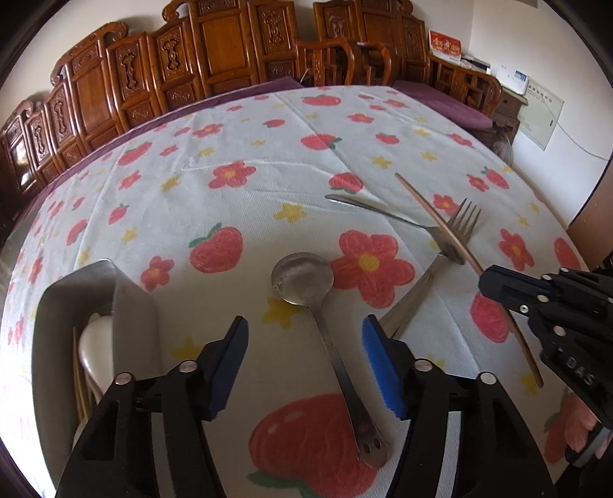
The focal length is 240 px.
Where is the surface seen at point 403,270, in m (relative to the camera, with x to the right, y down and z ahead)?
(0.076, 0.007, 0.173)

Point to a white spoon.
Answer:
[96, 341]

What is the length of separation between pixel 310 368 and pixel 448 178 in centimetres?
26.5

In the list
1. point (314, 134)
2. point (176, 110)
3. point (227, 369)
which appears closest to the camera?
point (227, 369)

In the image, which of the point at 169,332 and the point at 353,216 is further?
the point at 353,216

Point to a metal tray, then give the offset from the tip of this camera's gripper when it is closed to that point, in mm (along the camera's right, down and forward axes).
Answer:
[130,307], offset (-112, -5, -12)

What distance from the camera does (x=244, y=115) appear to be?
361 millimetres

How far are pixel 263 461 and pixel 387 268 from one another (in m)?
0.162

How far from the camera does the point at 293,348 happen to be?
14.4 cm

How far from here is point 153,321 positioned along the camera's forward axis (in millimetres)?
145

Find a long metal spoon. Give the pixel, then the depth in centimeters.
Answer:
(303, 278), 17.1 centimeters

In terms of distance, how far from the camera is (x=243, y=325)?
10.6cm

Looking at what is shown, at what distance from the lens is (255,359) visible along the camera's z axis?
14.0cm

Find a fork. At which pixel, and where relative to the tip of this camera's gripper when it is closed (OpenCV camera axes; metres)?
[462, 224], offset (0.158, -0.071, 0.068)

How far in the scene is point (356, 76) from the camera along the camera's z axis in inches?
20.30

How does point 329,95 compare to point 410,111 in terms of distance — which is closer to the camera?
point 410,111

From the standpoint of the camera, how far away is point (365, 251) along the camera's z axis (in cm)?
18.4

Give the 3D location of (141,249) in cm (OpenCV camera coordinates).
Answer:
(-16.4, -1.1, 19.4)

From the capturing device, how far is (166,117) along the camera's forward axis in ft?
2.431

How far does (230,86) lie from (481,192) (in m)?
1.100

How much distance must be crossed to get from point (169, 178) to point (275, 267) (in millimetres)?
211
